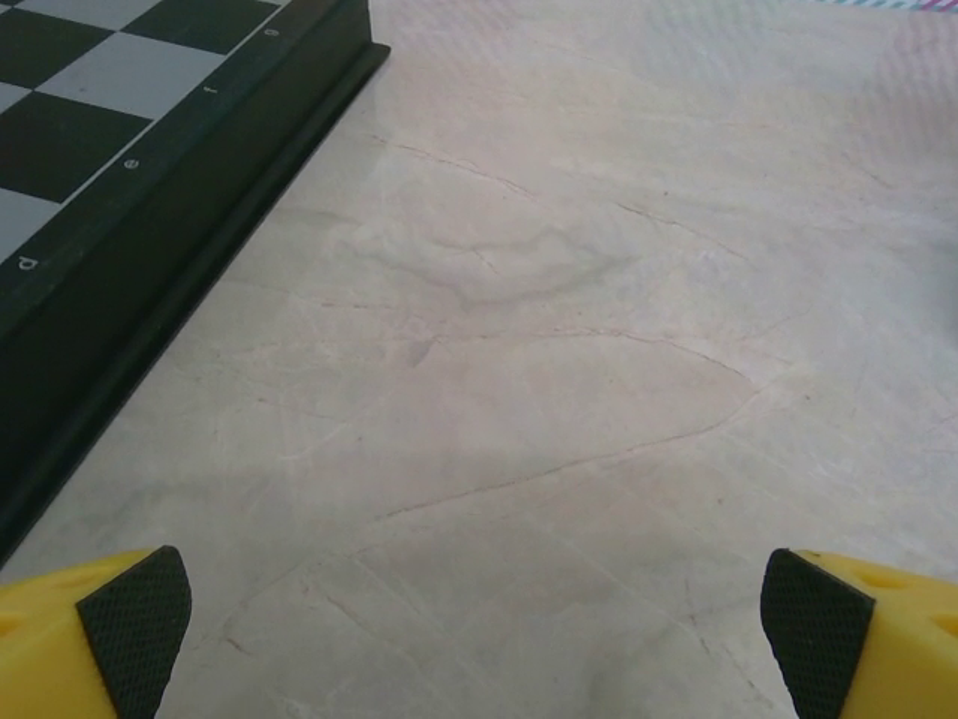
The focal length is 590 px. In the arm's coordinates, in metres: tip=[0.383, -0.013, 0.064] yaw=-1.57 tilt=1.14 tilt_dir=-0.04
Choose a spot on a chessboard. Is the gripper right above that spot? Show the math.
Chessboard: pixel (160, 120)
Spot straight below the gripper: (456, 653)
Error right in the picture ≈ -0.089 m
Error up in the picture ≈ 0.129 m
Picture right, in the arm's axes = (cos(yaw), sin(yaw)) = (cos(-1.57), sin(-1.57)) = (0.001, -1.000)
Picture up, in the arm's axes = (-sin(yaw), cos(yaw)) = (1.000, 0.001)
Move = error right × picture right + error up × picture up = -0.089 × (0.001, -1.000) + 0.129 × (1.000, 0.001) = (0.129, 0.089) m
New position = tip + move = (0.383, -0.013) + (0.129, 0.089) = (0.512, 0.076) m
Distance to move = √(0.129² + 0.089²) = 0.157 m
Lined up (within 0.02 m)? 0.157 ≥ 0.02, so no
